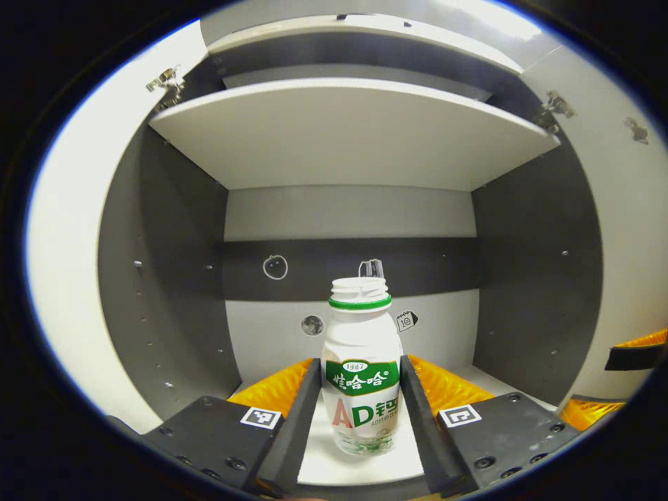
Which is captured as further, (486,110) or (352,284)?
(486,110)

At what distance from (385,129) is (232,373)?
496mm

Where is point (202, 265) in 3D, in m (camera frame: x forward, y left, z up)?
(0.295, 0.201, -0.024)

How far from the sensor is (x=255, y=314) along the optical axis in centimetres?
36.2

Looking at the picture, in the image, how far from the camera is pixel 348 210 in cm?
37.9

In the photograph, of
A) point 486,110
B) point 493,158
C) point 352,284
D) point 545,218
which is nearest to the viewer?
point 352,284

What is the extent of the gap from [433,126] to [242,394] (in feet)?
1.005

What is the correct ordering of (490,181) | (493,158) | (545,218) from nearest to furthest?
1. (545,218)
2. (493,158)
3. (490,181)

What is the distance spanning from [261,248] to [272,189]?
12.1 centimetres

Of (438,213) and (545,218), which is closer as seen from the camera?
(545,218)

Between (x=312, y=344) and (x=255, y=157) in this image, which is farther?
(x=312, y=344)

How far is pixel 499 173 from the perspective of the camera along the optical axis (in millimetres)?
280

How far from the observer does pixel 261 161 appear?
0.280 meters

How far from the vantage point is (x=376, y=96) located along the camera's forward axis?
15.3cm

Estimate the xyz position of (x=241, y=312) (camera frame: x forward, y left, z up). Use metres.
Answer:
(0.362, 0.169, -0.125)

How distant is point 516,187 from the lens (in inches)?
9.95

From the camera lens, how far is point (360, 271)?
36.9 centimetres

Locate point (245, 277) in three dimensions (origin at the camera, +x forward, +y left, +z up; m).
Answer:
(0.365, 0.156, -0.052)

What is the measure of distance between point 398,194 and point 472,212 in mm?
168

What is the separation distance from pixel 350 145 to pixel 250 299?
1.041ft

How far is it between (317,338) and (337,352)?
276 mm

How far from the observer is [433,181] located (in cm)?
35.8

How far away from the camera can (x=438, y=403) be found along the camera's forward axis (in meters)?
0.072
